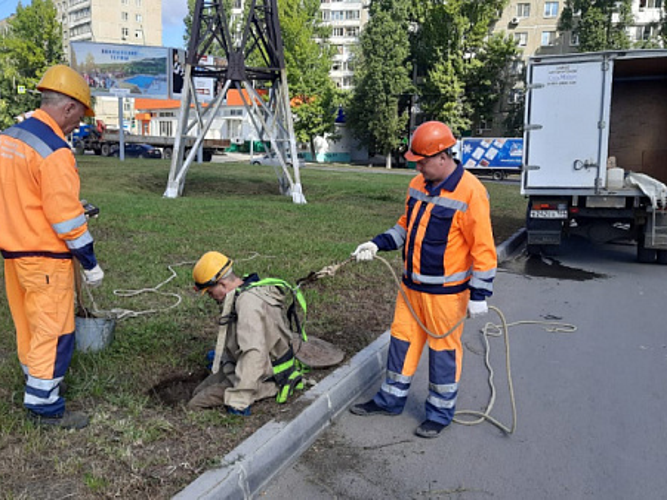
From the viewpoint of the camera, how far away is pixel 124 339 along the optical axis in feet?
15.8

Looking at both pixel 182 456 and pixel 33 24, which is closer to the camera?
pixel 182 456

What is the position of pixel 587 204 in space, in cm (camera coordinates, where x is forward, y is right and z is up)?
(981, 383, 68)

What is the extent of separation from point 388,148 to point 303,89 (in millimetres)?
8504

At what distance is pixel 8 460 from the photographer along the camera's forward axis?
304 cm

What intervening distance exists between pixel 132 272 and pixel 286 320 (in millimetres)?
3456

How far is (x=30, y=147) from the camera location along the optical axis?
3.23 metres

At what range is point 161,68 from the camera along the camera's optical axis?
31352 mm

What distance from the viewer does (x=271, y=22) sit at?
1467 cm

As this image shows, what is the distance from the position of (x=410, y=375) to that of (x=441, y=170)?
1311 mm

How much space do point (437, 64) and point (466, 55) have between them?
11.5ft

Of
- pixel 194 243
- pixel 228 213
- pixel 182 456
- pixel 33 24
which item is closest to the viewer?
pixel 182 456

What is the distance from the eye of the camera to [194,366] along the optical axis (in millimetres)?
4515

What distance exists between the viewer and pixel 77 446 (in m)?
3.25

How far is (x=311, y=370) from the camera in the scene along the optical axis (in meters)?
4.61

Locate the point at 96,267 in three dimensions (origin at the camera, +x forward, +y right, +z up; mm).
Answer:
(3459, -1322, -95)

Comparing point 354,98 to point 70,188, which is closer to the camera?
point 70,188

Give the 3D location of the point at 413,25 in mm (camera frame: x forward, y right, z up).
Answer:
(53163, 6607, 18633)

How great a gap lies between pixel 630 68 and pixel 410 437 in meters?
9.28

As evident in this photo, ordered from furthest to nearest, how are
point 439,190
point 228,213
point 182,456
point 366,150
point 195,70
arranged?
1. point 366,150
2. point 195,70
3. point 228,213
4. point 439,190
5. point 182,456

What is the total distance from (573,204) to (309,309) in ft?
18.3

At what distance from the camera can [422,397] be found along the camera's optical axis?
15.0 feet
